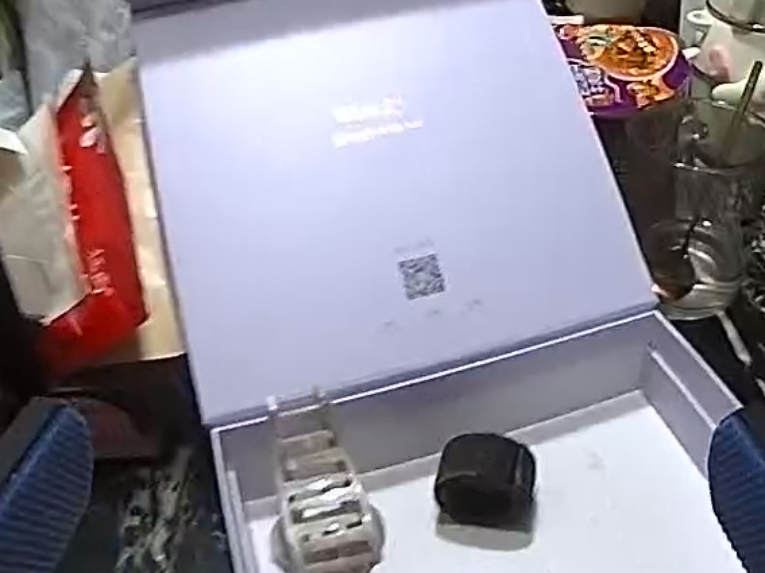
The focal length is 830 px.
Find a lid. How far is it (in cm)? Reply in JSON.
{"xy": [383, 184], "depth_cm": 40.0}
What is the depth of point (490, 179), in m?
0.407
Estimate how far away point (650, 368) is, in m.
0.400
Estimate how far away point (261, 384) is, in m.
0.356
